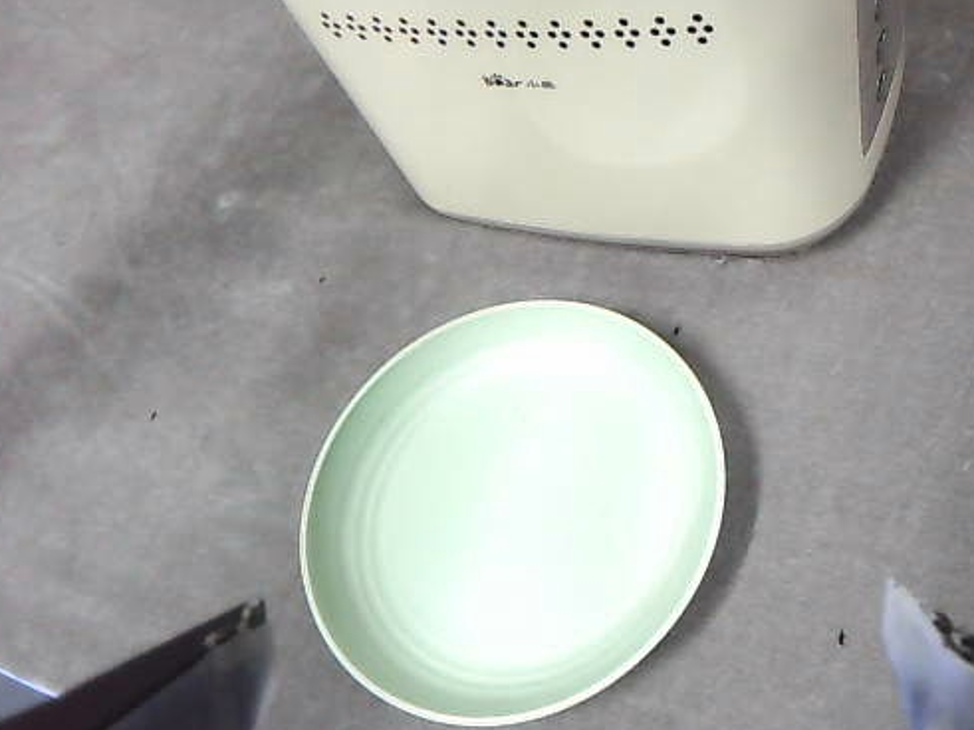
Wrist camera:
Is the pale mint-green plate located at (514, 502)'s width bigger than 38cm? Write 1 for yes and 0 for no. 0
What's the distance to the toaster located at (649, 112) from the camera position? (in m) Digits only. 0.348
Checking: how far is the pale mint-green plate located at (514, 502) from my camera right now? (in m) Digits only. 0.417
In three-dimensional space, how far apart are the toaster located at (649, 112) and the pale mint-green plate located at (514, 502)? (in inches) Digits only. 7.1
